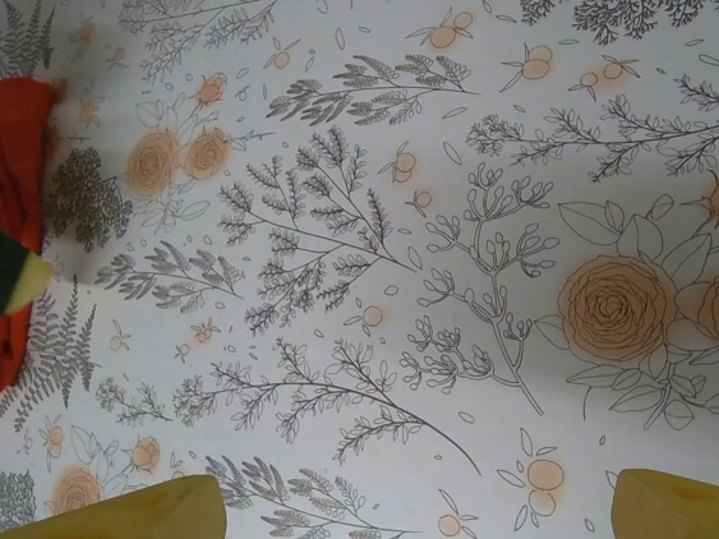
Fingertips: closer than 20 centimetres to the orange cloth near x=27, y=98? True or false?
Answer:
false
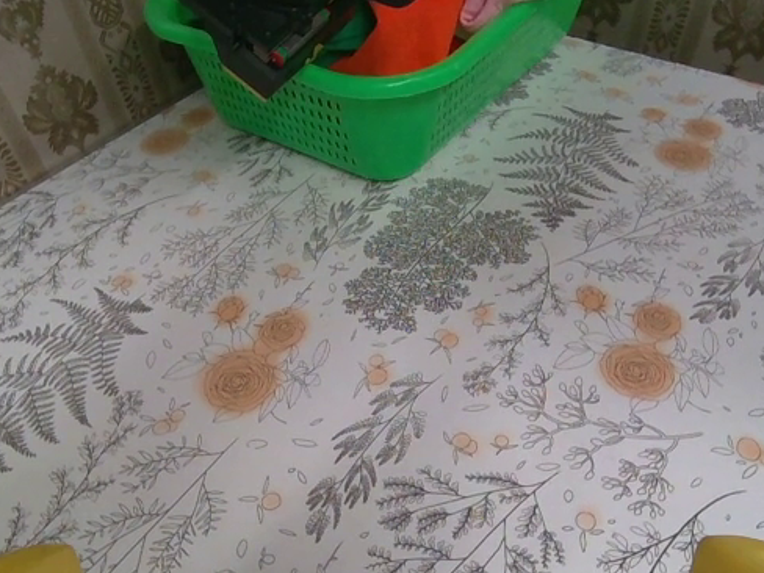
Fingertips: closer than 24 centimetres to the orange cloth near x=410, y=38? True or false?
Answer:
false
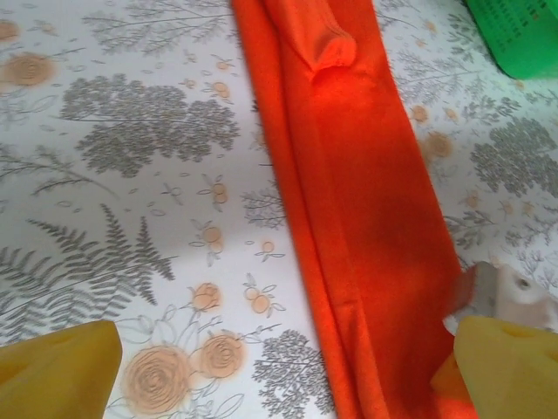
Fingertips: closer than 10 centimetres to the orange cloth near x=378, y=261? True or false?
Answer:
false
